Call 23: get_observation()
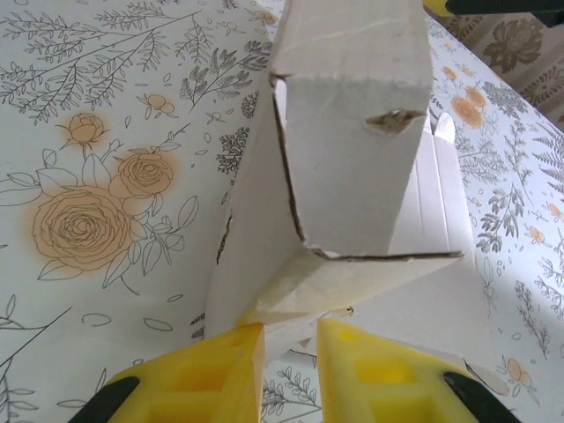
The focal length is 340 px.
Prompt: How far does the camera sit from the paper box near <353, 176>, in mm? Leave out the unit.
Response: 63

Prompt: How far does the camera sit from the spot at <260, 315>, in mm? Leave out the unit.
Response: 83

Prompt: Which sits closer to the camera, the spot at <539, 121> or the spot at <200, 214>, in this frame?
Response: spot at <200, 214>

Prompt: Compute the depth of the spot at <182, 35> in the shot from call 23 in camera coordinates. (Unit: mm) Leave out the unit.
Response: 243

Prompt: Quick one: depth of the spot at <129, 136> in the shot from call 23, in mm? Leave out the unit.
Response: 189

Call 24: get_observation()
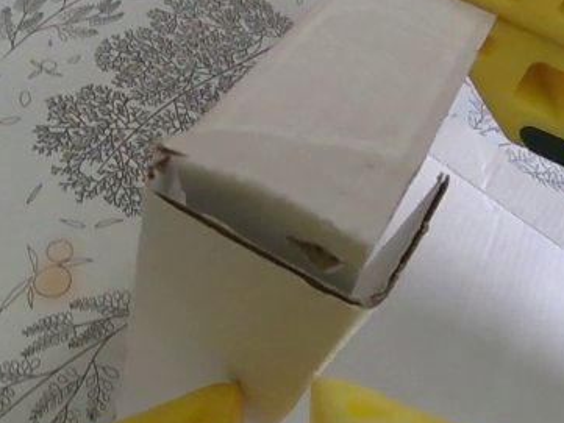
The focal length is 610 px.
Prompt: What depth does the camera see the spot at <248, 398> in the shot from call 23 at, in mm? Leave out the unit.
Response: 60

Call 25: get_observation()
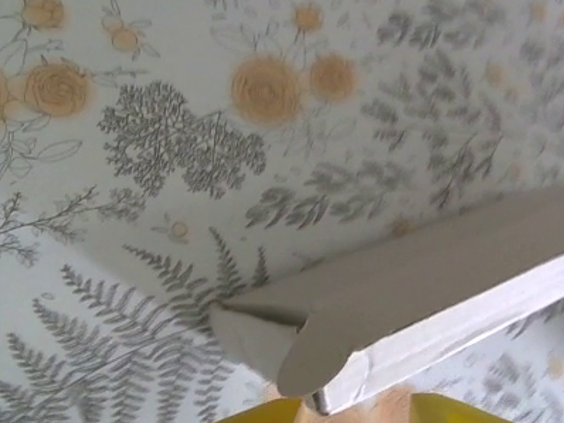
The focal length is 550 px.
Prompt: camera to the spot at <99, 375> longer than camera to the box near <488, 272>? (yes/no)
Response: Yes.

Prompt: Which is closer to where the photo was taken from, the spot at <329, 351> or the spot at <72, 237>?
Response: spot at <329, 351>

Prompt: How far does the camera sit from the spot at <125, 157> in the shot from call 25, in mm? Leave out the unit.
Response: 291

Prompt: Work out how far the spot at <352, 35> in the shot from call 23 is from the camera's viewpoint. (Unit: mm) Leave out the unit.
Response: 62

